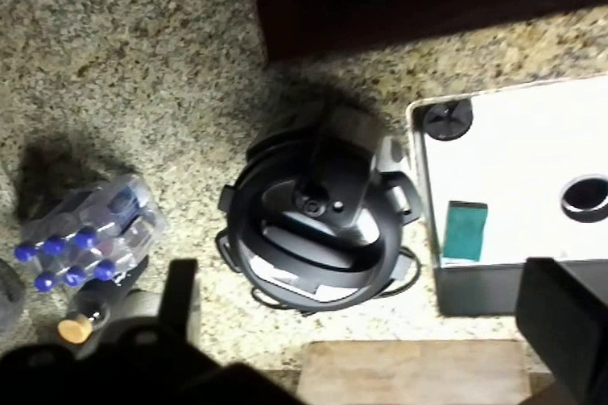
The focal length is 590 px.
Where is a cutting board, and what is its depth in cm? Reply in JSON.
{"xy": [361, 374], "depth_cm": 104.8}
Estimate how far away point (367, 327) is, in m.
1.090
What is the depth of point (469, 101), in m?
0.987
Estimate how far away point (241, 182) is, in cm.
75.5
